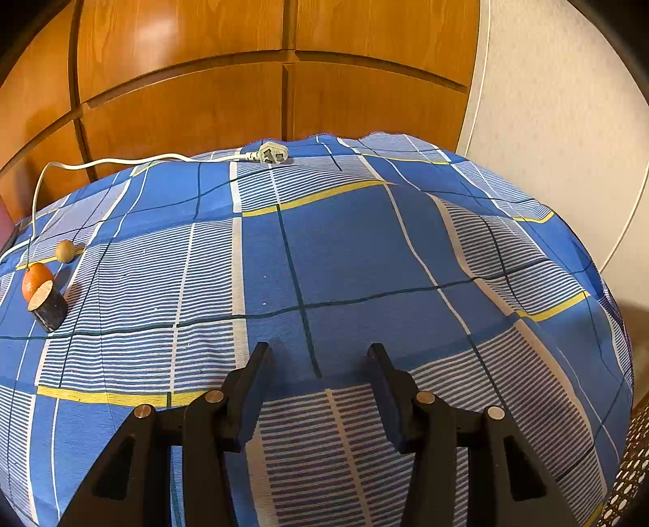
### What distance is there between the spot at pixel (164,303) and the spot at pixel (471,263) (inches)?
Around 9.1 in, point to point.

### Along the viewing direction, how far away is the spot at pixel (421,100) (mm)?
Approximately 367 mm.

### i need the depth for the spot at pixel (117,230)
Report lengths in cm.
About 19.1 cm.

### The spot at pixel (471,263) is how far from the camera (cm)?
The camera is 17.8 cm from the spot at pixel (471,263).

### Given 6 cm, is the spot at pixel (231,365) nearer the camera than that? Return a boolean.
false

